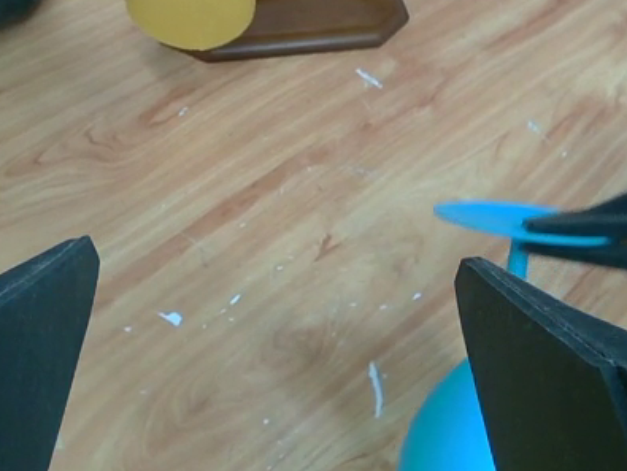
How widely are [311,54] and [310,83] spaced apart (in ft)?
0.10

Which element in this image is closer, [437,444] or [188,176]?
[437,444]

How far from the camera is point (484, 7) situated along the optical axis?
0.57 m

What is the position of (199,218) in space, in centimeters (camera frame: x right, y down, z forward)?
(-8.0, -1.2, 42.8)

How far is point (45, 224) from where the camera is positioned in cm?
40.4

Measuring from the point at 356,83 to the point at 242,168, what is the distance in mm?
127

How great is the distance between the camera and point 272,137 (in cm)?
46.6

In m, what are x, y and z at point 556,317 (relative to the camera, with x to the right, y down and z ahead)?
(0.040, 0.013, 0.105)

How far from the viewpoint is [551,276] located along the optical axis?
1.527ft

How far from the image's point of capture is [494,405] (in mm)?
128

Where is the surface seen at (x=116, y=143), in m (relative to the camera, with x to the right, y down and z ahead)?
(-0.143, -0.067, 0.438)

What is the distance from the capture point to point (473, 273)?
5.57 inches

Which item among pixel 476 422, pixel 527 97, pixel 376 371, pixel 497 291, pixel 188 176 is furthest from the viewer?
pixel 527 97

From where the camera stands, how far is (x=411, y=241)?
454 millimetres

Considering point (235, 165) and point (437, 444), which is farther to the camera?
point (235, 165)

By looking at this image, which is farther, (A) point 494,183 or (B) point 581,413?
(A) point 494,183

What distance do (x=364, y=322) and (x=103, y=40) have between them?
29.5 centimetres

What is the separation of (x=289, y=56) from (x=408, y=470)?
1.104 feet

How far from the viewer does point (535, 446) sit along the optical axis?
0.11 metres

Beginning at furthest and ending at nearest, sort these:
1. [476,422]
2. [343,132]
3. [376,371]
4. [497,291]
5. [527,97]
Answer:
[527,97], [343,132], [376,371], [476,422], [497,291]

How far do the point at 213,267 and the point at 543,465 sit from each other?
1.079ft

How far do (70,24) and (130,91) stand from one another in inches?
3.19

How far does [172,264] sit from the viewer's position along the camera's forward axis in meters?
0.41
